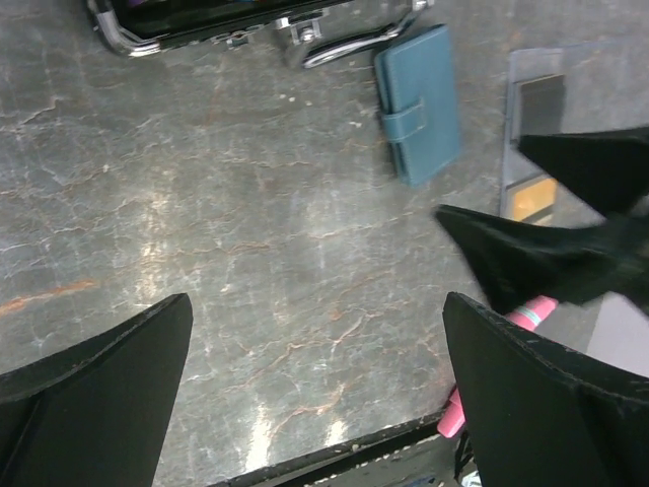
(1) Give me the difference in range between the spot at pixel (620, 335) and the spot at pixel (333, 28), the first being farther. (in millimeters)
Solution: 485
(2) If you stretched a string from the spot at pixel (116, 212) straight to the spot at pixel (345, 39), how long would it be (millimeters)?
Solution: 182
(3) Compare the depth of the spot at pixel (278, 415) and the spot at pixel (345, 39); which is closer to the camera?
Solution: spot at pixel (345, 39)
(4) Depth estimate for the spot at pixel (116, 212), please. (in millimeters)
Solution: 240
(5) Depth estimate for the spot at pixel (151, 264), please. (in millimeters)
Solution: 259
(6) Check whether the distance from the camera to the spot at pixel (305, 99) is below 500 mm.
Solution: yes
